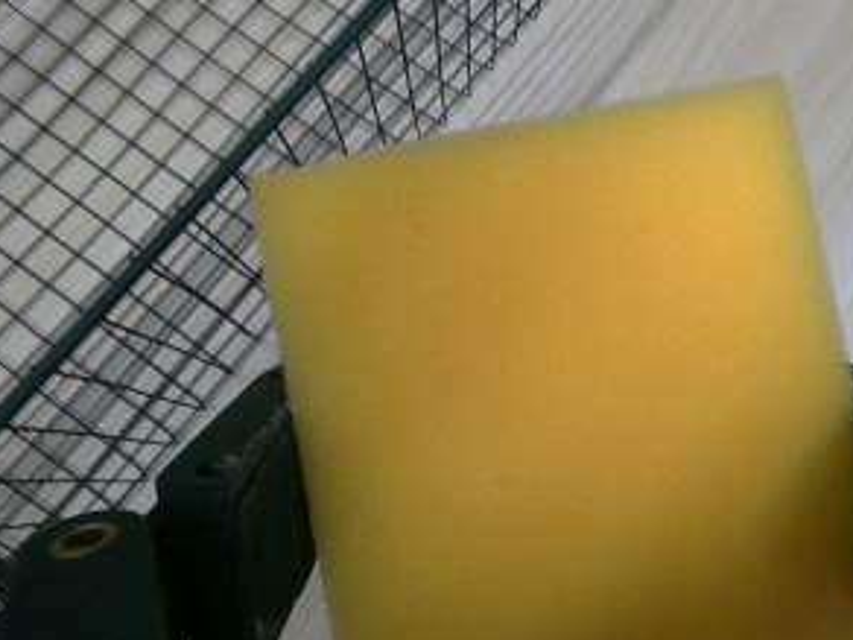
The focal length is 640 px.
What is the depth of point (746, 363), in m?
0.074
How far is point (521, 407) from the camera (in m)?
0.073
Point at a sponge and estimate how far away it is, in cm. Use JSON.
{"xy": [565, 407], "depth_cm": 7.3}
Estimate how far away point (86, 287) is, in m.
0.198
